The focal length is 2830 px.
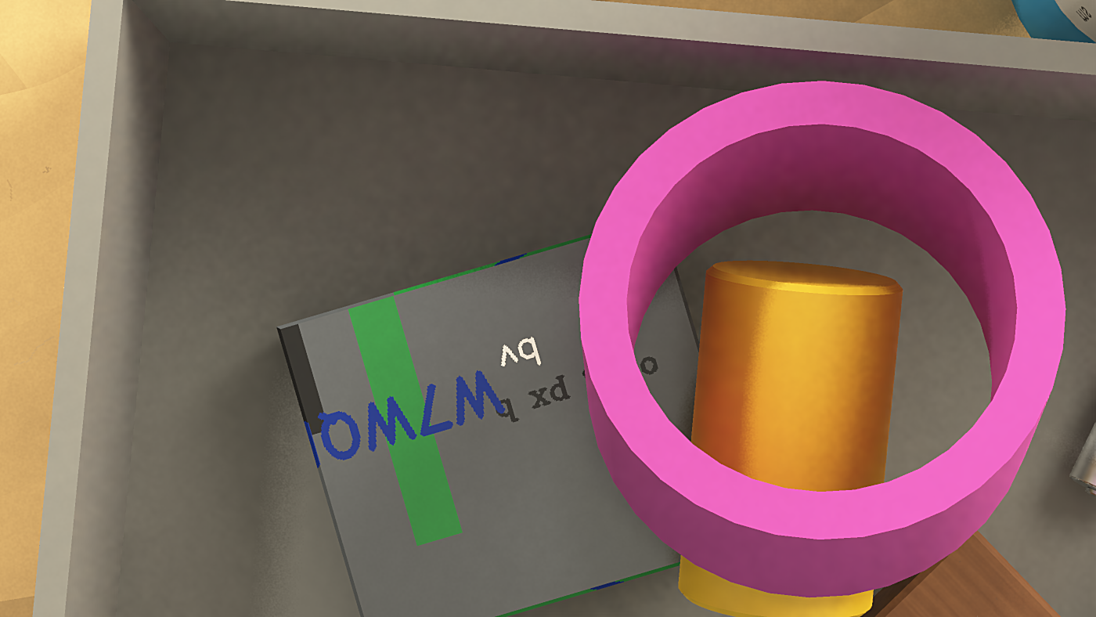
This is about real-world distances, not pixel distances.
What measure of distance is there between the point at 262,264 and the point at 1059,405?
188mm

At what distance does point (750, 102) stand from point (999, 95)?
8.7 cm

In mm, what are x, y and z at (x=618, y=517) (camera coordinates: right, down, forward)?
(16, 46, 628)

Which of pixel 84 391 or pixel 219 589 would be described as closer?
pixel 84 391

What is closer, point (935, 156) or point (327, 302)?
point (935, 156)

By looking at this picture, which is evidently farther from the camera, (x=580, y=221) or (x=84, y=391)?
(x=580, y=221)

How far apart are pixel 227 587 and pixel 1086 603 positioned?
199 mm

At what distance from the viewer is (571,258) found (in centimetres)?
63.1

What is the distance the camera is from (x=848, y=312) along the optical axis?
580 mm

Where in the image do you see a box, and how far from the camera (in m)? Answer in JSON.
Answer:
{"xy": [480, 438], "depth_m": 0.629}

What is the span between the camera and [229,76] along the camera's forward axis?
0.66 meters

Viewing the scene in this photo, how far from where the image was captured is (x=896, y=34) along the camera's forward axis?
58.8cm

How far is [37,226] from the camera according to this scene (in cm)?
66.1

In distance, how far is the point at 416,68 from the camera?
25.98 inches

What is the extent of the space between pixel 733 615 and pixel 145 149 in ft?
0.56

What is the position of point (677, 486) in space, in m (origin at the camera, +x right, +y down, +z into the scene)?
(0.025, 0.034, 0.541)

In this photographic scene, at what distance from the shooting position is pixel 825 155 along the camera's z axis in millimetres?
580

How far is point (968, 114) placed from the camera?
65.9 cm
